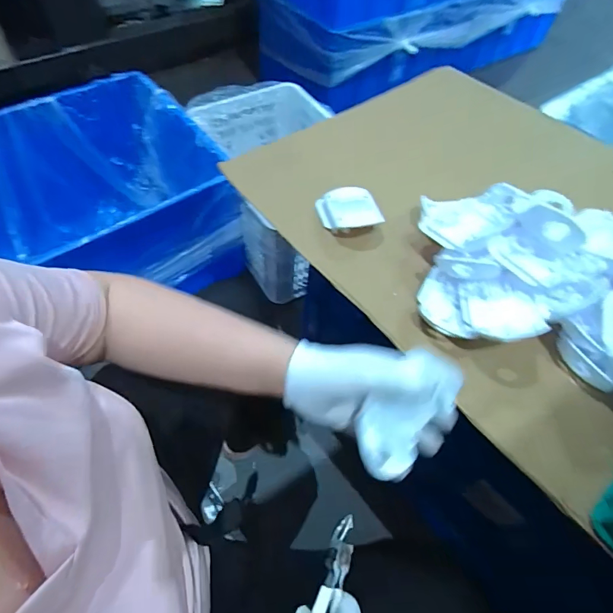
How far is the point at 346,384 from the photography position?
34.7cm

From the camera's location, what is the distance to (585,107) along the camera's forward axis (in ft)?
2.57

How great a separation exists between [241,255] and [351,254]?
572 millimetres

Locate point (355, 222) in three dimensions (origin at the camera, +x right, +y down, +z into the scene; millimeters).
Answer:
(69, -120, 563)

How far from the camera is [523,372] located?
0.47 meters

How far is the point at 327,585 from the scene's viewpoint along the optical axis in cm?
31.0

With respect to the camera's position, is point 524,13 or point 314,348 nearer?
point 314,348

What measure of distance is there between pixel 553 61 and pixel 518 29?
0.67 metres

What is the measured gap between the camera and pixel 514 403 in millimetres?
443

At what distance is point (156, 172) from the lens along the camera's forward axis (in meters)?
1.20

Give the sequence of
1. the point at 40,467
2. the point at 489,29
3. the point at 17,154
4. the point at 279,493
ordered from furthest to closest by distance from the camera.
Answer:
the point at 489,29, the point at 17,154, the point at 279,493, the point at 40,467

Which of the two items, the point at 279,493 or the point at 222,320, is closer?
the point at 222,320

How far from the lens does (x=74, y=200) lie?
1113 millimetres

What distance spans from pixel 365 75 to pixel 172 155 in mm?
821

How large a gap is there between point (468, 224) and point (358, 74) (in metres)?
1.17

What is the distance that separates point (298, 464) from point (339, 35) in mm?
1326

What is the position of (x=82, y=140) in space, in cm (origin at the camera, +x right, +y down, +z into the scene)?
(-64.4, -47.4, 109.5)

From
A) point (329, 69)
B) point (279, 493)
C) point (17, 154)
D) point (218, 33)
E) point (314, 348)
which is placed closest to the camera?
point (314, 348)

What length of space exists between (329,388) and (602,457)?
12.44 inches

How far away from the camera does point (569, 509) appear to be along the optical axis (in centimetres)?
39.6

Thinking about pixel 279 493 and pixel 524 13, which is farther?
pixel 524 13

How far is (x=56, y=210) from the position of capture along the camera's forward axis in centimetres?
108.0

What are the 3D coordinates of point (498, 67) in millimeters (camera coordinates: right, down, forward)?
(1137, -1419, 2343)
